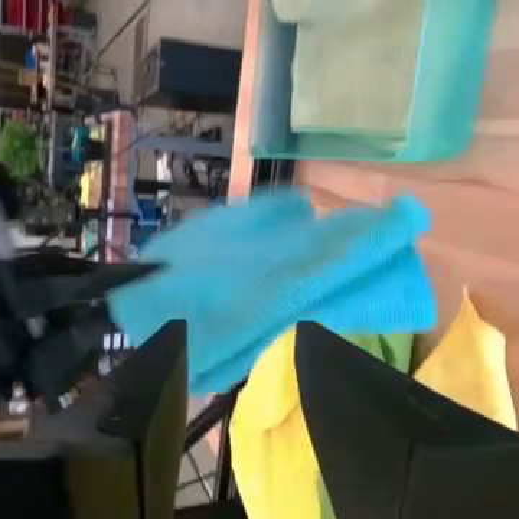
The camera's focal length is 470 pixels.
### how much distance between gripper fingers and the teal towel at pixel 287,281
No need to be exact.
About 0.10 m

### Closer to the jaws, the translucent teal rectangular tray at pixel 438,87 or is it the pale olive-green cloth at pixel 352,65?
The translucent teal rectangular tray

